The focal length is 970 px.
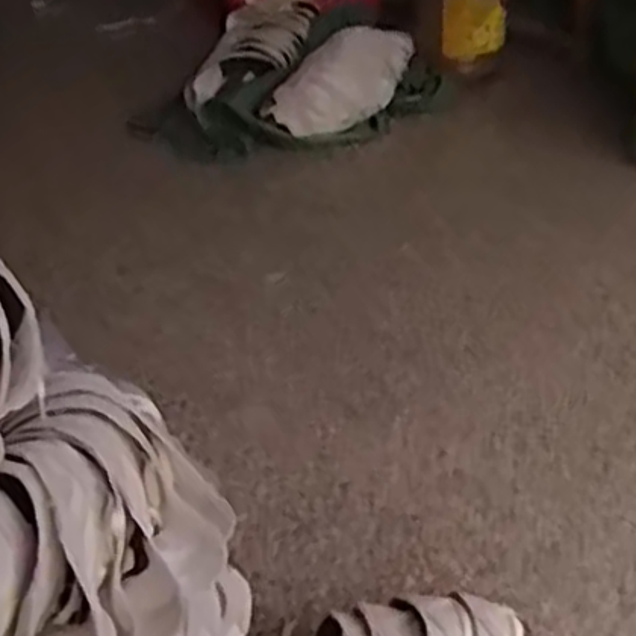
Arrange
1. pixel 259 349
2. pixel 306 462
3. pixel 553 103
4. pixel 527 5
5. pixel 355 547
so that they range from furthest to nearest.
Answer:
pixel 527 5 → pixel 553 103 → pixel 259 349 → pixel 306 462 → pixel 355 547

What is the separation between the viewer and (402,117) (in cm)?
181.6

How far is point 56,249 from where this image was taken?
1488 millimetres

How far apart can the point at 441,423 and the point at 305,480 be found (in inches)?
7.32

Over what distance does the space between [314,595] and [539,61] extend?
133.2 centimetres

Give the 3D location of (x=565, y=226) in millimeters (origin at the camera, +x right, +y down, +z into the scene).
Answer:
(404, -149, 1567)

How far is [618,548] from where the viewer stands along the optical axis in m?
1.027

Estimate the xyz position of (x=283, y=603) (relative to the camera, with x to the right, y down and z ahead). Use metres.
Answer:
(-0.035, 0.298, 1.003)

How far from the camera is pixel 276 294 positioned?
147.3 cm

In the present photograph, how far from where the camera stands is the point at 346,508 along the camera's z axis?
3.571ft

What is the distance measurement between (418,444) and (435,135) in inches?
32.09

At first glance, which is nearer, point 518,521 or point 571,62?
point 518,521

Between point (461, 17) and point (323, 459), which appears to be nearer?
point (323, 459)

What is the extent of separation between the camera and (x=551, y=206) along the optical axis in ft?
5.285

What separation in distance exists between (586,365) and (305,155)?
0.675 metres

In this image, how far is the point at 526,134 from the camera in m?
1.788

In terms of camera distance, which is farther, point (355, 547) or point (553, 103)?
point (553, 103)

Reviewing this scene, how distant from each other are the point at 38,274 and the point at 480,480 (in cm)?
68.1

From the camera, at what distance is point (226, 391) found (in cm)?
127.5

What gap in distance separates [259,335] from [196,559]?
624 millimetres

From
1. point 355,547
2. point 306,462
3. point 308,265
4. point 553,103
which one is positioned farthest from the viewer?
point 553,103

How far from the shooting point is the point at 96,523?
70.1cm

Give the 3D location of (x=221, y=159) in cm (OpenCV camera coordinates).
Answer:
(-16.8, -27.7, 171.1)
